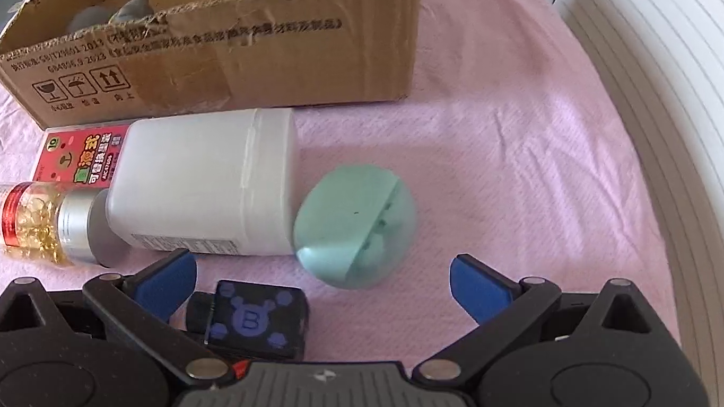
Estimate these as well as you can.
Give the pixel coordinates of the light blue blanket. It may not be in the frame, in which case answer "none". none
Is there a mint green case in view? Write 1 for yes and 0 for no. 1
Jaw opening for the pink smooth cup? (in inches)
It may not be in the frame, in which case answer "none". none
